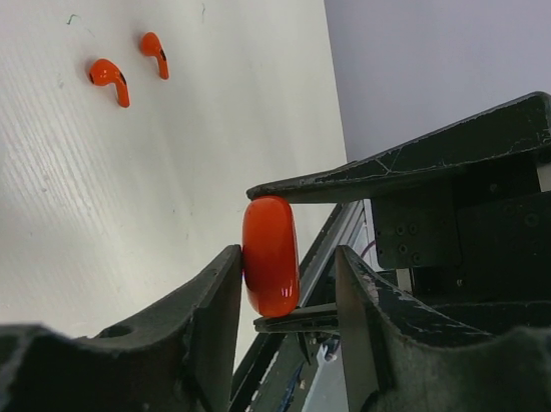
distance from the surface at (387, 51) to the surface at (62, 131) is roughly 59.7 centimetres
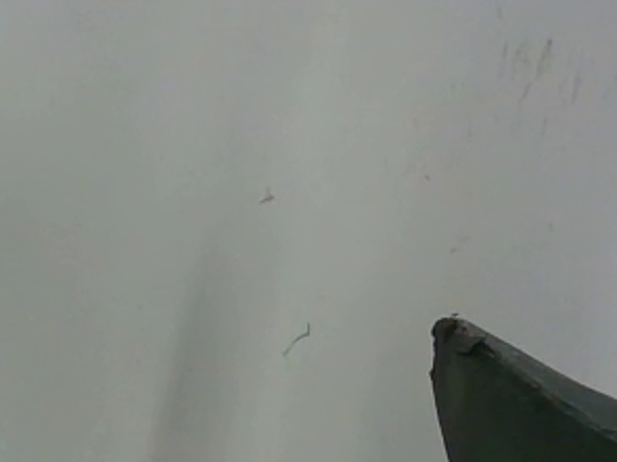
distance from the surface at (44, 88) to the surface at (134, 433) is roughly 14.1 centimetres
